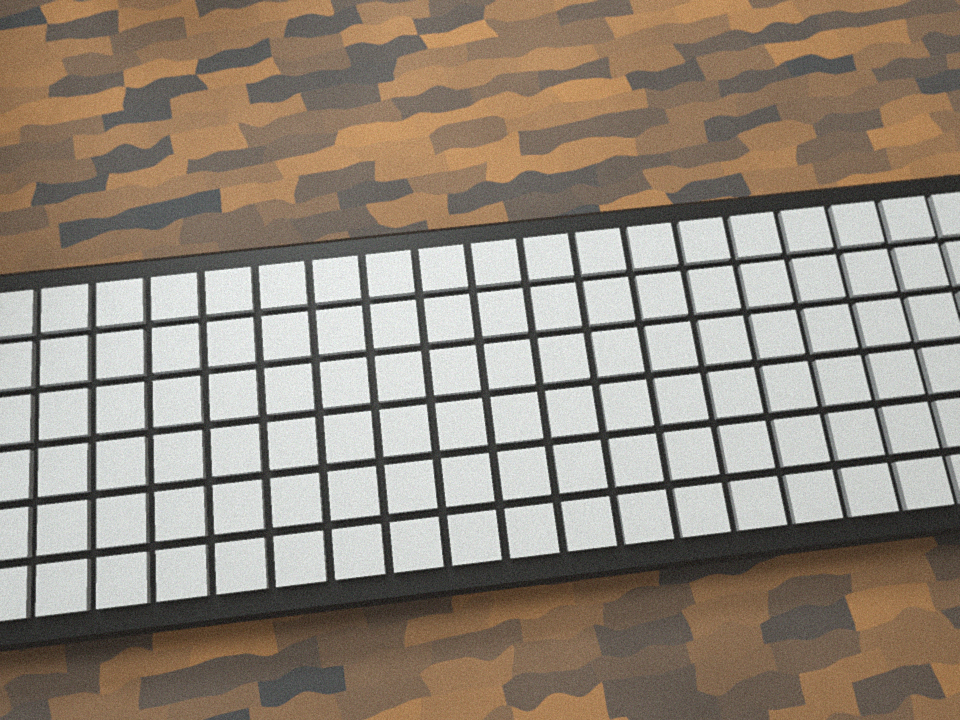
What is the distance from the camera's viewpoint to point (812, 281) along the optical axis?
0.988 feet

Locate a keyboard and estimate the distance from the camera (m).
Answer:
(475,408), 0.287 m

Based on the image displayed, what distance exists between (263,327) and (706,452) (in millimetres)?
158

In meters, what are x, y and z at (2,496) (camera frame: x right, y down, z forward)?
(-0.157, 0.045, 0.277)

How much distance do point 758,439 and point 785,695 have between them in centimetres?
8.5

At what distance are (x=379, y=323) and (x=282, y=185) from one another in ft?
0.249

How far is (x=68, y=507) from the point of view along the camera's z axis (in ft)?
0.907

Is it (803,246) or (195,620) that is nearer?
(195,620)

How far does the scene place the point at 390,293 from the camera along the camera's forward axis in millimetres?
298

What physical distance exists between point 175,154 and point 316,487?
5.82 inches

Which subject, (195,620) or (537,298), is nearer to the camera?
(195,620)

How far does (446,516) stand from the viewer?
0.280 metres

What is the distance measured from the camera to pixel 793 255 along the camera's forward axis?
30.7 cm

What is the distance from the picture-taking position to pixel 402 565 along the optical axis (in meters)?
0.273

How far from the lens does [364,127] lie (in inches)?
13.16

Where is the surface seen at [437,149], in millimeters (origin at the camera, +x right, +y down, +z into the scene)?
(-17, -83, 332)

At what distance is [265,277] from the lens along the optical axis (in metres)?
0.299

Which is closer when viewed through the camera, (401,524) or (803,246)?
(401,524)
